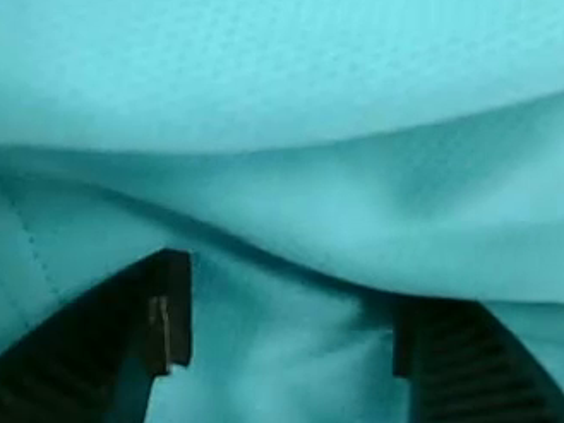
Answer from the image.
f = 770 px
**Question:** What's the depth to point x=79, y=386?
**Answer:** 97 mm

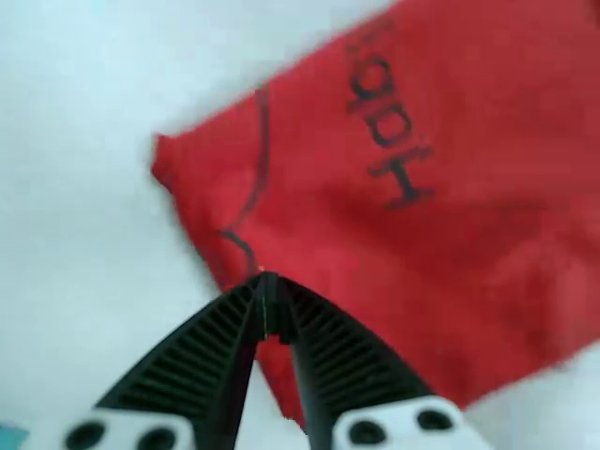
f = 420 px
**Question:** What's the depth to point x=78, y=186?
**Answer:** 177 mm

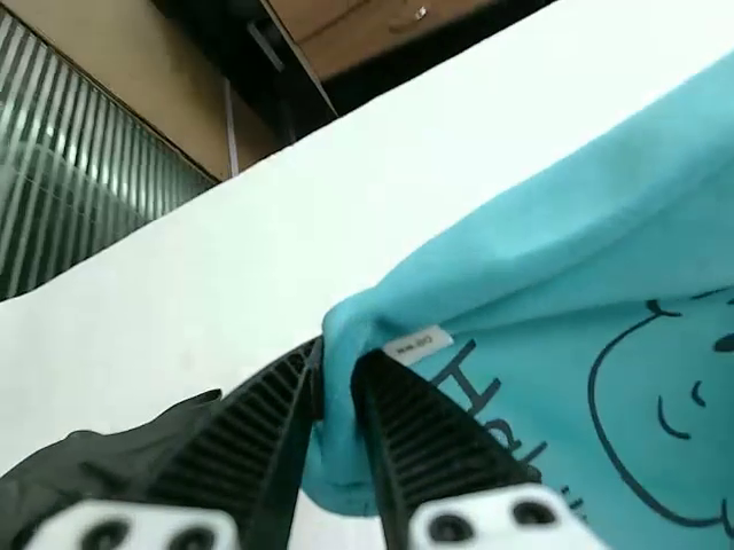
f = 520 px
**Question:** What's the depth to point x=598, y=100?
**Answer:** 373 mm

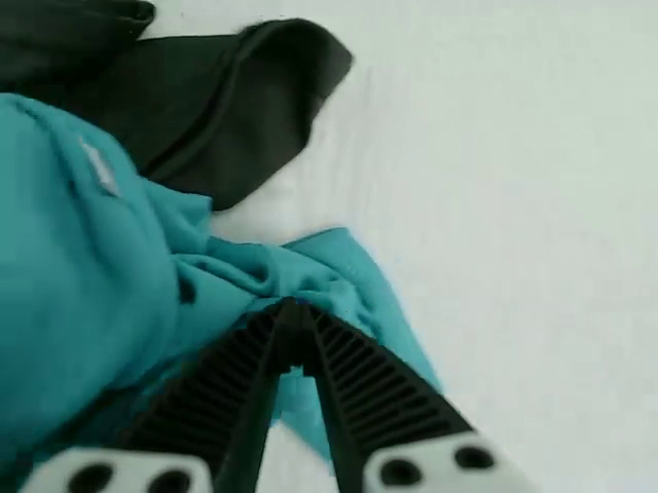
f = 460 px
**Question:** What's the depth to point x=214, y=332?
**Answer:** 143 mm

